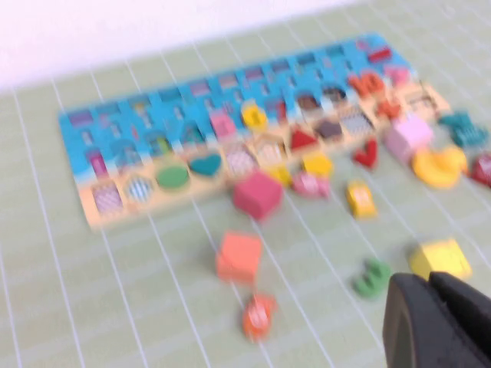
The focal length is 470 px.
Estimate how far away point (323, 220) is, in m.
0.49
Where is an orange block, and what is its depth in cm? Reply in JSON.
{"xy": [239, 256], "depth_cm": 41.4}
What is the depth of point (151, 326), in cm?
41.4
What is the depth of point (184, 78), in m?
0.62
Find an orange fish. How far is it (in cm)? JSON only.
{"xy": [256, 318], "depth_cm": 40.6}
